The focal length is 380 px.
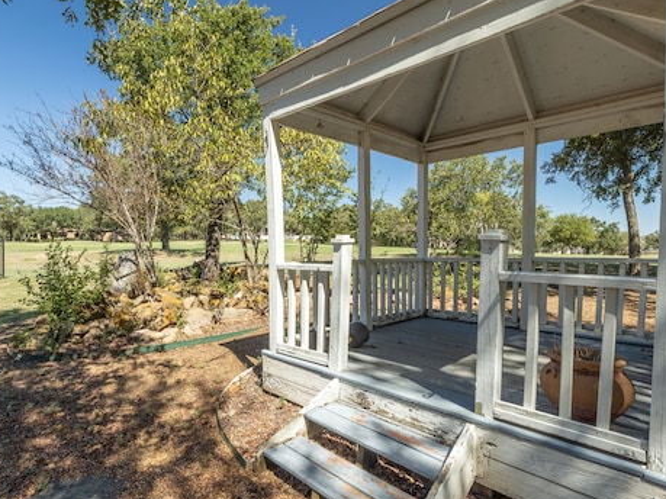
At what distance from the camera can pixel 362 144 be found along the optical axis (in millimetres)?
4763

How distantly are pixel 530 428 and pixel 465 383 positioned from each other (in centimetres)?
82

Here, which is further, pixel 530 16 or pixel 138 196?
pixel 138 196

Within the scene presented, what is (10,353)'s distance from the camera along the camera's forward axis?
196 inches

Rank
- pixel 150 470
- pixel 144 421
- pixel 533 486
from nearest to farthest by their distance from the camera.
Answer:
pixel 533 486 < pixel 150 470 < pixel 144 421

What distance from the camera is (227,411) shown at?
345cm

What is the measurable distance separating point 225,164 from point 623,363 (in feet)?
22.1

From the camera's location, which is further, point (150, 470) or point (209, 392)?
point (209, 392)

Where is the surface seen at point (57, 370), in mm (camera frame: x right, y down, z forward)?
(-3512, 1541, 4490)

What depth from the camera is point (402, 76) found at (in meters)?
4.25

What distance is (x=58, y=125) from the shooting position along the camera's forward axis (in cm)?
620

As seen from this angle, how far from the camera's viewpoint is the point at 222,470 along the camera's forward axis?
2.61 metres

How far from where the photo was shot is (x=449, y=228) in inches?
634

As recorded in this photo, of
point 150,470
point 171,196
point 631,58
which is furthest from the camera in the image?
point 171,196

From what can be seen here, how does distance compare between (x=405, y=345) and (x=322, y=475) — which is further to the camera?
(x=405, y=345)

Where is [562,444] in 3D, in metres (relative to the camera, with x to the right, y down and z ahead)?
(1.19, 1.03, 2.07)

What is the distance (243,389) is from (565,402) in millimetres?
2890

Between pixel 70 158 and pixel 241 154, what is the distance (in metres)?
2.99

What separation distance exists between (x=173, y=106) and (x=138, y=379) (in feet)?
17.4

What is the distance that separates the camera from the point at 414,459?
2275 millimetres

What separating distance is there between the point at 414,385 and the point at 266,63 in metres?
9.74

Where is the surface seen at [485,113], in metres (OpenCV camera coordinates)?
(1.97, -1.78, 5.20)

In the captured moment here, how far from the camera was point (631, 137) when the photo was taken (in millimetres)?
9977
